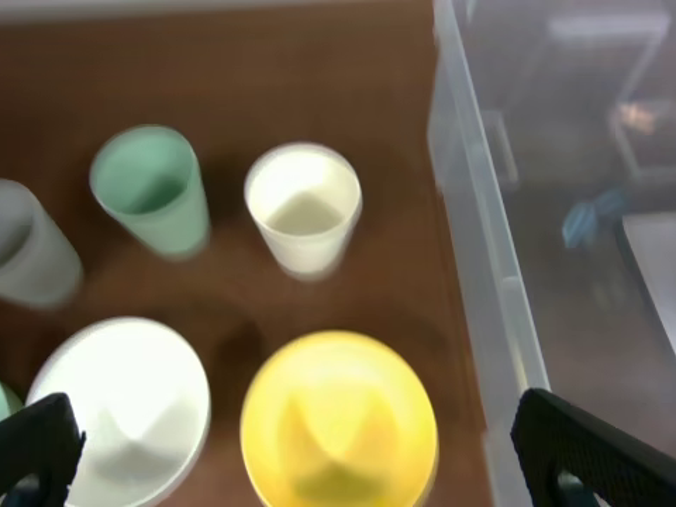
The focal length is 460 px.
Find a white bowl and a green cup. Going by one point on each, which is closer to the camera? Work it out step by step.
White bowl: at (126, 366), depth ~ 33.0 cm
Green cup: at (145, 169), depth ~ 36.7 cm
Depths: 33.0 < 36.7
Closer: white bowl
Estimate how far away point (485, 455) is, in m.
0.311
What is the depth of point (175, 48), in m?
0.499
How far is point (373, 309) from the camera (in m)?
0.360
